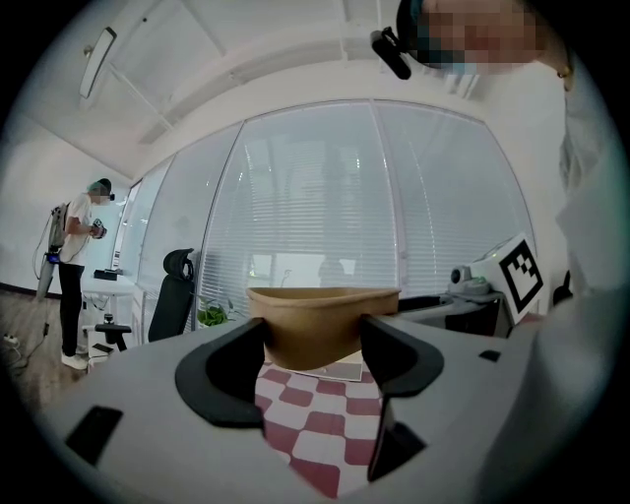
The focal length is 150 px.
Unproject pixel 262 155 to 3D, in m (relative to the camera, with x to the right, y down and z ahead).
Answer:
(-0.340, -0.628, 0.878)

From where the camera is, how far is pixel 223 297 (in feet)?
2.397

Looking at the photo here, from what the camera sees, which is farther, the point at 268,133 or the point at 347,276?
the point at 268,133

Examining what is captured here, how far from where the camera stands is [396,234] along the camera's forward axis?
2.025 feet

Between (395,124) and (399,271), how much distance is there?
0.953 metres

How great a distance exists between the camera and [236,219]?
2.656 ft

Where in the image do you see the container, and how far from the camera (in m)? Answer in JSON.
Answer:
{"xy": [323, 326], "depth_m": 0.081}

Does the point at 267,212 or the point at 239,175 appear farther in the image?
the point at 239,175

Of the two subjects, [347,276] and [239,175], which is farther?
[239,175]

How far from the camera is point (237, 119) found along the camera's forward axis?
105.0 cm

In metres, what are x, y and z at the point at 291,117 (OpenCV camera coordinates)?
(-0.160, -1.004, 0.917)

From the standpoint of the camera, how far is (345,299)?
88mm

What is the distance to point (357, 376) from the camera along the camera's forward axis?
1.187 ft

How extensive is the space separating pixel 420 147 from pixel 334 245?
82.1 centimetres

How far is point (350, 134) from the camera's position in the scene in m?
0.777

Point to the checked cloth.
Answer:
[317, 433]

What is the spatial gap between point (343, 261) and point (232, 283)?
591 millimetres

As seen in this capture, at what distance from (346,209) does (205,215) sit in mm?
909

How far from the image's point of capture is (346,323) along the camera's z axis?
8.7cm
